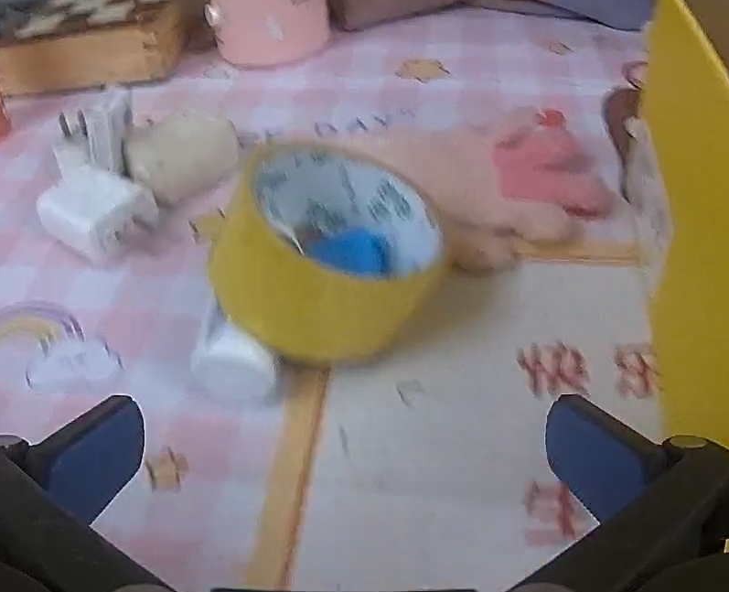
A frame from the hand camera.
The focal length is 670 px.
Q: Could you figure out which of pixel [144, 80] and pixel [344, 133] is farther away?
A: pixel [144, 80]
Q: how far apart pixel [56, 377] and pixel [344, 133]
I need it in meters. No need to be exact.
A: 0.22
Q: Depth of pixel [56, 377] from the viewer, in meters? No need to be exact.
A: 0.27
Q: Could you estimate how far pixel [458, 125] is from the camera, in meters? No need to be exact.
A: 0.40
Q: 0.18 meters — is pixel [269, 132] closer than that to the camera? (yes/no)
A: no
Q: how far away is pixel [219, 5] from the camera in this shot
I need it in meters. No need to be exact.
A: 0.44
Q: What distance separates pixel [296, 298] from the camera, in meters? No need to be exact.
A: 0.23
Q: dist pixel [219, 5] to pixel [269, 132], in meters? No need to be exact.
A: 0.12
